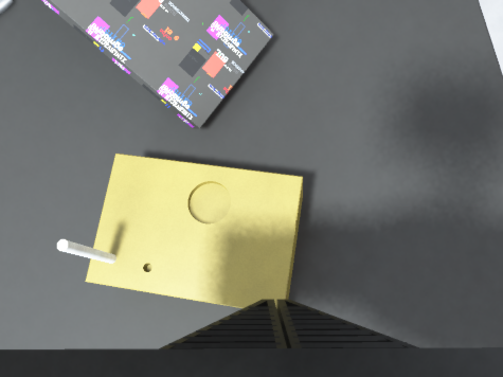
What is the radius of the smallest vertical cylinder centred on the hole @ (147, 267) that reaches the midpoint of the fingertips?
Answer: 7.6 cm
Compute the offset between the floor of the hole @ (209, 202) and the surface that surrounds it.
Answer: 0.5 cm
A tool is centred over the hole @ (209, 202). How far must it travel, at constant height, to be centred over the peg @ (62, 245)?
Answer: 6.0 cm
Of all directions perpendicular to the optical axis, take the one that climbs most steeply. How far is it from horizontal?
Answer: 16°
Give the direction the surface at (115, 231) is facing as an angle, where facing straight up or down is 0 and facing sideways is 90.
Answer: 0°
